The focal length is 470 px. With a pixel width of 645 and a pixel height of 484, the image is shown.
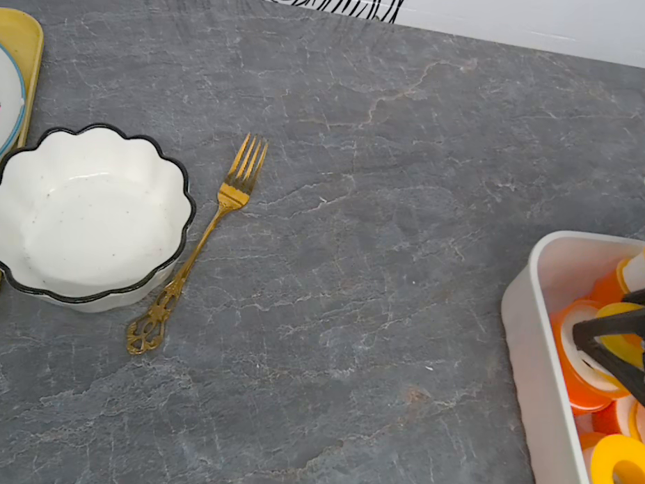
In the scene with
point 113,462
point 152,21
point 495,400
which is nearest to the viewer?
point 113,462

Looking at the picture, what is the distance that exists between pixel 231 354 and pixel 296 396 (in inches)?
2.21

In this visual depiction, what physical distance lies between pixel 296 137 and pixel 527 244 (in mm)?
244

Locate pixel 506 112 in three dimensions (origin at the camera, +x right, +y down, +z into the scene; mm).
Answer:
(212, -138, 556)

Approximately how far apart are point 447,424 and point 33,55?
1.538 feet

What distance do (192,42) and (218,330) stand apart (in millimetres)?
305

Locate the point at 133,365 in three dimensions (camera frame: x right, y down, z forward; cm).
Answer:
(-13.3, 8.2, 32.0)

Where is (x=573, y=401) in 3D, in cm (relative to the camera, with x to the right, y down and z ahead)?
(18.4, 11.1, 34.6)

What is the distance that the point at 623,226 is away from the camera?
0.505m

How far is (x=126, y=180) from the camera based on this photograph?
37.7 centimetres

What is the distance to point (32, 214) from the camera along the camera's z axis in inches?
13.67

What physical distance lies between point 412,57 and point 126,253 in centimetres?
39.7

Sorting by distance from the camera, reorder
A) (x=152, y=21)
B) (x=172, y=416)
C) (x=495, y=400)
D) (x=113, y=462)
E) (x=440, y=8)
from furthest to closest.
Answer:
(x=440, y=8) → (x=152, y=21) → (x=495, y=400) → (x=172, y=416) → (x=113, y=462)

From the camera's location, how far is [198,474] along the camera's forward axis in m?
0.294

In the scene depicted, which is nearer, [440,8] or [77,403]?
[77,403]

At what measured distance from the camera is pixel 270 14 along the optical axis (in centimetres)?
54.9

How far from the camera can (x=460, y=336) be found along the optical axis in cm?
39.2

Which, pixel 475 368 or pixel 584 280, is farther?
pixel 584 280

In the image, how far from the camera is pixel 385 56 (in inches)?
21.91

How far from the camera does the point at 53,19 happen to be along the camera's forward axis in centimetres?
46.9

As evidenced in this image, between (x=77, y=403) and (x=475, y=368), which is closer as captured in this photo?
(x=77, y=403)

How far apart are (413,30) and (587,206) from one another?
28.1 centimetres

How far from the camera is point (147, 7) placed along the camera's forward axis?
1.666 feet
